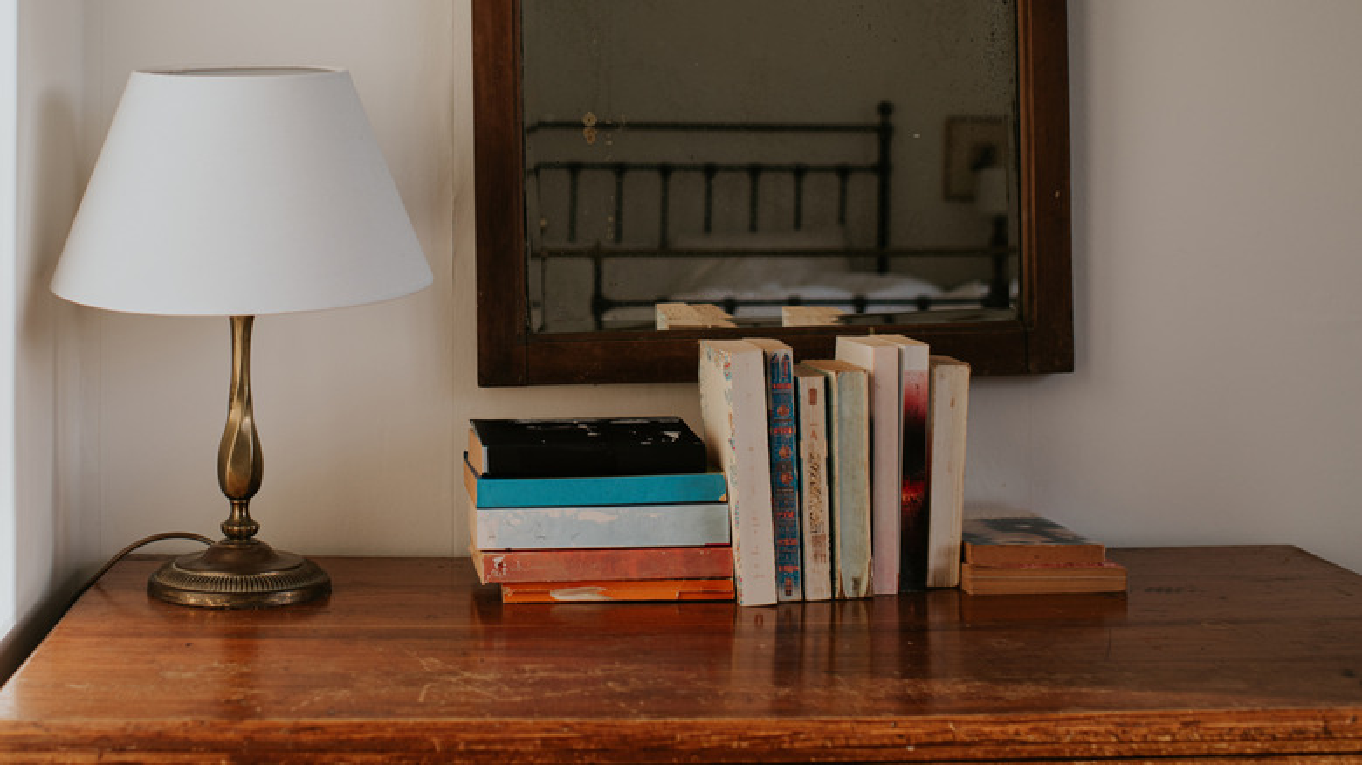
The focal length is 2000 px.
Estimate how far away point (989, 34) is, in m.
1.767
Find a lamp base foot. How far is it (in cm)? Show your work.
Position in the image: (240, 577)
Edge pixels: (147, 582), (329, 577)
Apparent size = sqrt((329 - 147)**2 + (582 - 577)**2) = 182 px
Real size ~ 14.5 cm
Depth = focal length * real size / apparent size = 2000 * 14.5 / 182 = 159.3 cm
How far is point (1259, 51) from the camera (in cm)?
179.7
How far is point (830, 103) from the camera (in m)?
1.749
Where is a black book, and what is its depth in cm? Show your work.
Position in the image: (584, 447)
Edge pixels: (468, 446), (704, 447)
Apparent size = sqrt((704 - 468)**2 + (447 - 446)**2) = 236 px
Real size ~ 18.9 cm
Depth = focal length * real size / apparent size = 2000 * 18.9 / 236 = 160.2 cm
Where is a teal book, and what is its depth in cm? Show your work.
Position in the image: (592, 488)
Edge pixels: (467, 488), (725, 488)
Apparent size = 725 - 467 = 258 px
Real size ~ 20.6 cm
Depth = focal length * real size / apparent size = 2000 * 20.6 / 258 = 159.7 cm
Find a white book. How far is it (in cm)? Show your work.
Position in the image: (742, 460)
Edge pixels: (725, 341), (760, 603)
Apparent size = sqrt((760 - 725)**2 + (603 - 341)**2) = 264 px
Real size ~ 21.0 cm
Depth = focal length * real size / apparent size = 2000 * 21.0 / 264 = 159.1 cm
